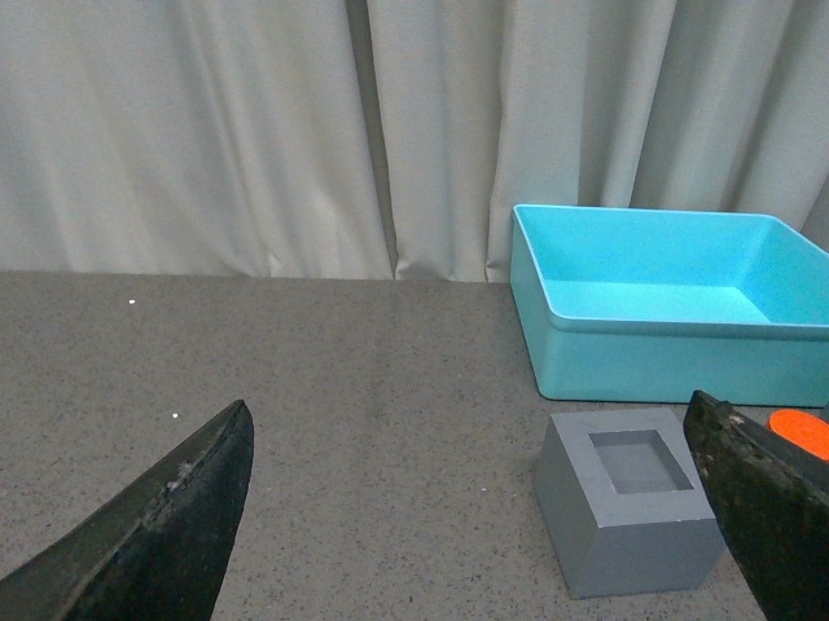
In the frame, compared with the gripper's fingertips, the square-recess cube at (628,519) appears lower.
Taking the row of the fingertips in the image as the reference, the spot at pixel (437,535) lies below it.
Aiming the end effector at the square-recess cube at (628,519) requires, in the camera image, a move down.
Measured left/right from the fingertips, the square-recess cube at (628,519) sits 0.113 m to the right.
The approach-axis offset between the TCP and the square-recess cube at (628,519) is 0.117 m.
